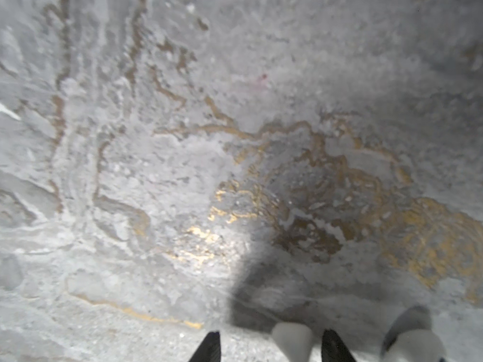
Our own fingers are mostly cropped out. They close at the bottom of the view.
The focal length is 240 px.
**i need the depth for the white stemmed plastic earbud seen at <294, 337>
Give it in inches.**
About 3.8 inches.

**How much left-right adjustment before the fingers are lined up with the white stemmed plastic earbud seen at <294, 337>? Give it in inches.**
0.3 inches to the right.

